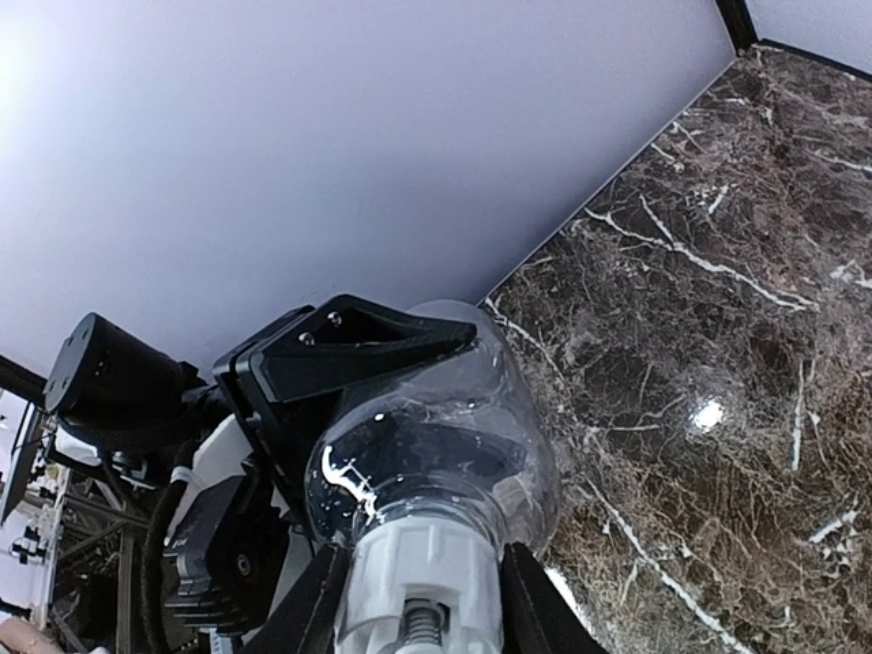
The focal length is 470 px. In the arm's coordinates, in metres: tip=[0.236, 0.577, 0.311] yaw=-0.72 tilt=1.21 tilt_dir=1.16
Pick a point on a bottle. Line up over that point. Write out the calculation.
Bottle: pixel (431, 473)
Where the gripper would land: (684, 583)
Gap right in the picture ≈ 0.003 m
Gap up in the picture ≈ 0.021 m
Picture right, in the arm's axes = (cos(yaw), sin(yaw)) = (cos(-0.72), sin(-0.72)) = (0.752, -0.659)
Picture up, in the arm's axes = (-sin(yaw), cos(yaw)) = (0.659, 0.752)
Move = gap right · picture right + gap up · picture up = 0.003 · (0.752, -0.659) + 0.021 · (0.659, 0.752) = (0.016, 0.014) m
Target = tip + move = (0.236, 0.577) + (0.016, 0.014) = (0.252, 0.591) m
Distance to move = √(0.016² + 0.014²) = 0.021 m
Lined up already (within 0.02 m)? 0.021 ≥ 0.02, so no
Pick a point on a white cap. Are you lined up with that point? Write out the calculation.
White cap: pixel (433, 562)
Where the gripper would land: (684, 583)
Gap right in the picture ≈ 0.015 m (measured in the arm's xy plane; from this camera angle, the point appears left of the landing spot)
Gap up in the picture ≈ -0.003 m
Picture right, in the arm's axes = (cos(yaw), sin(yaw)) = (cos(-0.72), sin(-0.72)) = (0.752, -0.659)
Picture up, in the arm's axes = (-sin(yaw), cos(yaw)) = (0.659, 0.752)
Move = gap right · picture right + gap up · picture up = 0.015 · (0.752, -0.659) + (-0.003) · (0.659, 0.752) = (0.009, -0.012) m
Target = tip + move = (0.236, 0.577) + (0.009, -0.012) = (0.245, 0.565) m
Distance to move = √(0.009² + (-0.012)²) = 0.015 m
Lined up (within 0.02 m)? 0.015 < 0.02, so yes
